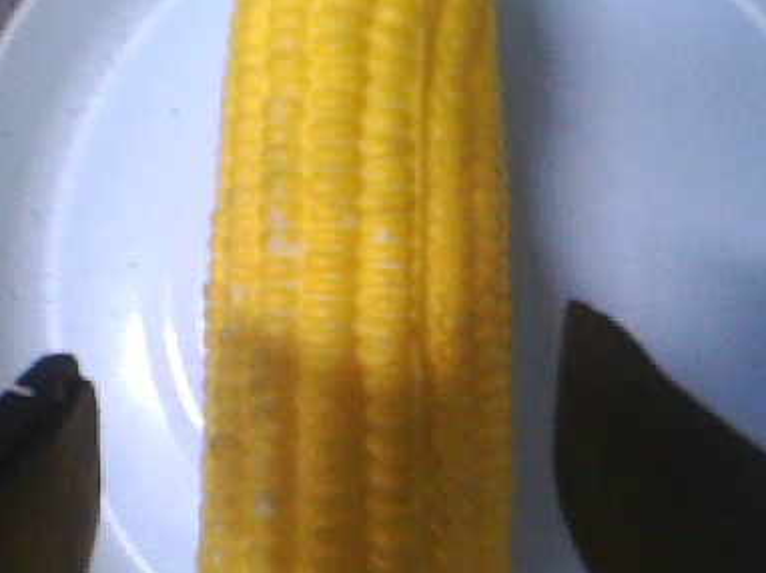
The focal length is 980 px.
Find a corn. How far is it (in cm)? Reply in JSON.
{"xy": [355, 453], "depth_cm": 13.2}
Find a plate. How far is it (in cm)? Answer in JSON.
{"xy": [734, 111], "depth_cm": 17.1}
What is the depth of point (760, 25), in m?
0.17
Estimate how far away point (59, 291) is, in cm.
20.0
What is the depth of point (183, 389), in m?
0.20
